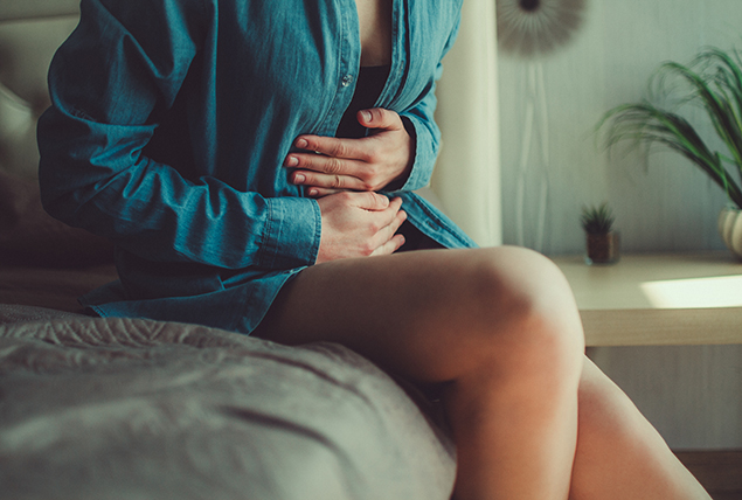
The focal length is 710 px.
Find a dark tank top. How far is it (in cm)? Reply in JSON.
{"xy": [356, 131], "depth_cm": 89.3}
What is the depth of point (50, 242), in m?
1.28
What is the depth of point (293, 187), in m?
0.84
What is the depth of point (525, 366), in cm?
58.8
